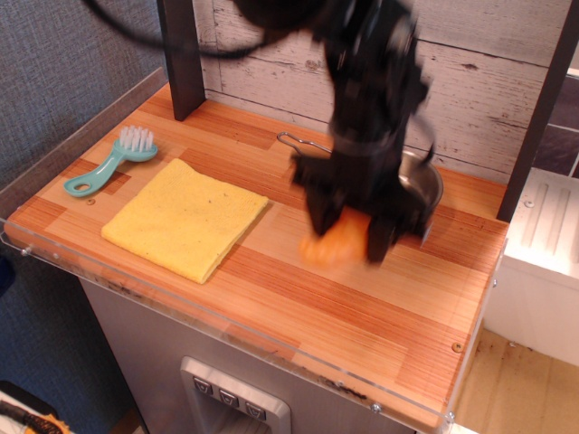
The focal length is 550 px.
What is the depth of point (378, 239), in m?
0.366
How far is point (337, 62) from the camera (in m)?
0.310
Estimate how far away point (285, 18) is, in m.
0.204
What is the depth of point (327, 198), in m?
0.387
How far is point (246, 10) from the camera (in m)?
0.206
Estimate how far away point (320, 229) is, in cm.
40.2
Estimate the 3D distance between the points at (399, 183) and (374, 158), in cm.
4.0
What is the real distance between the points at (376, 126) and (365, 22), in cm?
8.4
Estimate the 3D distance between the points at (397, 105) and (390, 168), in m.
0.070
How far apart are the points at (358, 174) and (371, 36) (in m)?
0.112
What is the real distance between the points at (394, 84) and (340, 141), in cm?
5.1
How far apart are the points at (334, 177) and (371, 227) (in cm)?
4.1
